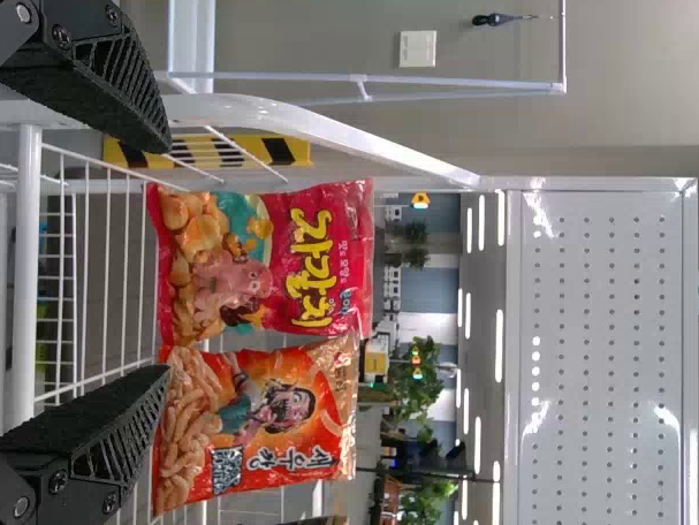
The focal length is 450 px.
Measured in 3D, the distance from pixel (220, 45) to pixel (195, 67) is 0.31 m.
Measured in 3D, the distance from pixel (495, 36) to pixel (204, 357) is 1.45 m.
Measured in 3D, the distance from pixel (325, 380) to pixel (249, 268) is 0.14 m.
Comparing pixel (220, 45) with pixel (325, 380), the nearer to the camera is pixel (325, 380).
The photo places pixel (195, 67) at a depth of 1.37 m.
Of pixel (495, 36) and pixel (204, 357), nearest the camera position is pixel (204, 357).
